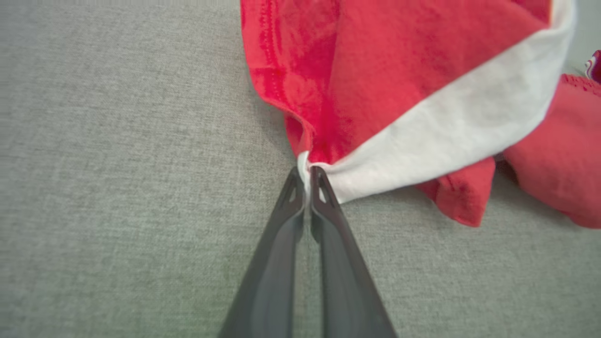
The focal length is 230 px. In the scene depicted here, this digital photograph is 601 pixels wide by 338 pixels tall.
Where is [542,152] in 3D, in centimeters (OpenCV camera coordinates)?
(10.9, -0.3, 9.8)

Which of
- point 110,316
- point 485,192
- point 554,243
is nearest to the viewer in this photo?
point 110,316

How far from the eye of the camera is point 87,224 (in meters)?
0.08

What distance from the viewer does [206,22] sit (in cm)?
15.4

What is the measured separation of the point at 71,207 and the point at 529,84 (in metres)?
0.17

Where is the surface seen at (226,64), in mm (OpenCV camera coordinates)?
(-44, -57, 137)

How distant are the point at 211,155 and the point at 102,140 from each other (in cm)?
4.7

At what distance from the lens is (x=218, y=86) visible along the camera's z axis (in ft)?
0.42

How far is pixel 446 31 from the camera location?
0.08m

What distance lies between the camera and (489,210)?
12.7 centimetres

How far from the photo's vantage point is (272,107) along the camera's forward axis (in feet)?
0.42

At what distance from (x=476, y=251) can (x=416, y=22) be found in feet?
0.37

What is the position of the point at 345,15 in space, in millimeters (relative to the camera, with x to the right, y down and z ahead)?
(17, -54, 85)

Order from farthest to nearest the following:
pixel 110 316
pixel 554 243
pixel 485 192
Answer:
pixel 554 243 → pixel 485 192 → pixel 110 316

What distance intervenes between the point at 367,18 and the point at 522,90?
6.0 cm

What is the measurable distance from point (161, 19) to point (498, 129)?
19.4 cm

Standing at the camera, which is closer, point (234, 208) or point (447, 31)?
point (447, 31)

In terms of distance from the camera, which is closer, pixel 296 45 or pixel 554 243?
pixel 296 45

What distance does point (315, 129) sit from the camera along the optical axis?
0.336 feet

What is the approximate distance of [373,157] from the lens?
9.3cm

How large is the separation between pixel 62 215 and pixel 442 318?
0.529ft

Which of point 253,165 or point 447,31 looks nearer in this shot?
point 447,31

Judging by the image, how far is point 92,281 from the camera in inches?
3.01
